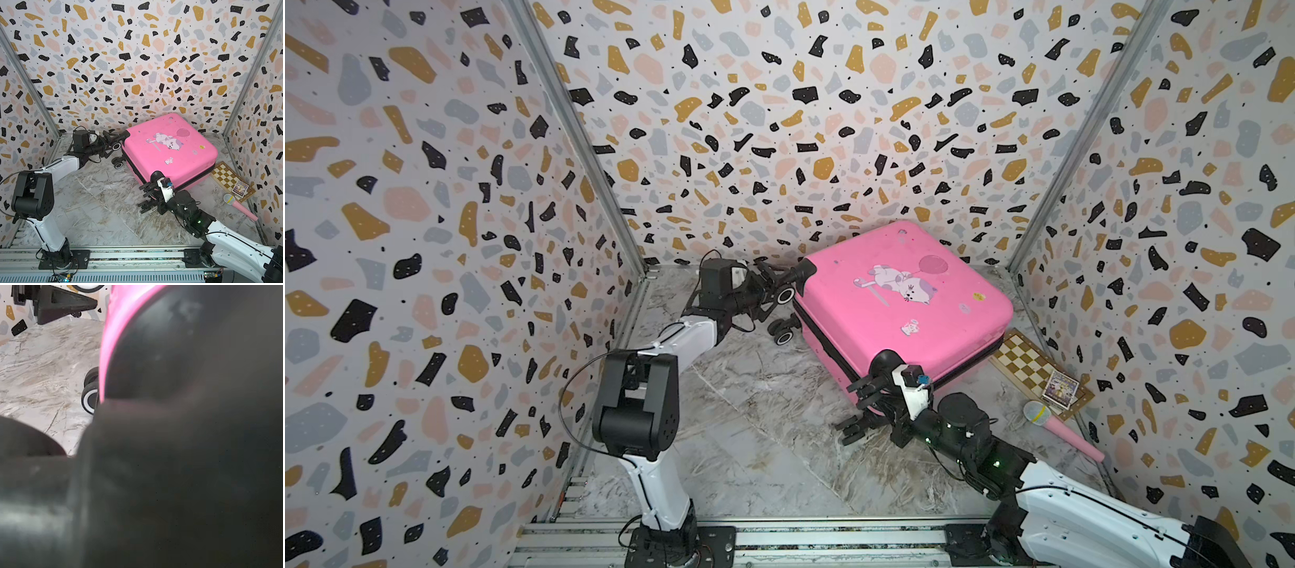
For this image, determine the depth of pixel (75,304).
approx. 0.343 m
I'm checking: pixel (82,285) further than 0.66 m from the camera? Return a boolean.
false
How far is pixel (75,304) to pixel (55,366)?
approx. 0.228 m
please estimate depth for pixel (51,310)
approx. 0.323 m
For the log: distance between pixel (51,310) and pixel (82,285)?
approx. 0.045 m
